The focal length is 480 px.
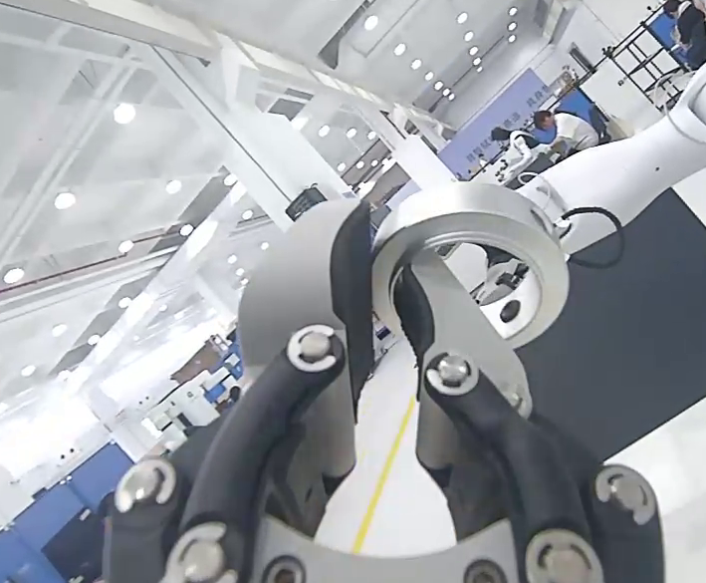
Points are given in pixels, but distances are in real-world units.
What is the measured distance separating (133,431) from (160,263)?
2.721 metres

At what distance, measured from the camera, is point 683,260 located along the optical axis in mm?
1078

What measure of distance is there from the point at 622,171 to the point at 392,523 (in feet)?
8.566

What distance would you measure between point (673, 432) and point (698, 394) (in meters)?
0.671

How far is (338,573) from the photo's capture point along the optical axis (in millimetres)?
64

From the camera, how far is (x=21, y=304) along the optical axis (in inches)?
290.12

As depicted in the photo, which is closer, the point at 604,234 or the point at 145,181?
the point at 604,234

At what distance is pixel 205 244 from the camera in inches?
316.86

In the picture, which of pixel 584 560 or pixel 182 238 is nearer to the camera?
pixel 584 560

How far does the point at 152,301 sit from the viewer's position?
8.004m

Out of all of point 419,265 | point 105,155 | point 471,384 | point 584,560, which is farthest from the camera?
point 105,155

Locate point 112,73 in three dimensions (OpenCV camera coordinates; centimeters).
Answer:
(-299.4, -269.1, 577.5)

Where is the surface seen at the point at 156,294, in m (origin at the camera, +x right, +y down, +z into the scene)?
(-3.220, 0.042, 8.034)

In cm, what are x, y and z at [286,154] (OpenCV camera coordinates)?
(-94.8, -193.8, 671.2)

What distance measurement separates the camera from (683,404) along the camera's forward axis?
1.179m

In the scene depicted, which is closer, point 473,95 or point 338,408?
point 338,408

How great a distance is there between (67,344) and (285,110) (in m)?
5.320

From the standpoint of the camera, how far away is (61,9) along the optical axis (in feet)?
14.161

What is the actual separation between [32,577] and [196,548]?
13.330ft

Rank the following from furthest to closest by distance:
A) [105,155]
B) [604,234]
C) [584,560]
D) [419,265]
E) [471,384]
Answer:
[105,155], [604,234], [419,265], [471,384], [584,560]

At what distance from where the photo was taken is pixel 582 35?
7507 millimetres

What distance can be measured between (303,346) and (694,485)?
66.5cm

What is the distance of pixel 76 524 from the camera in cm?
291.1
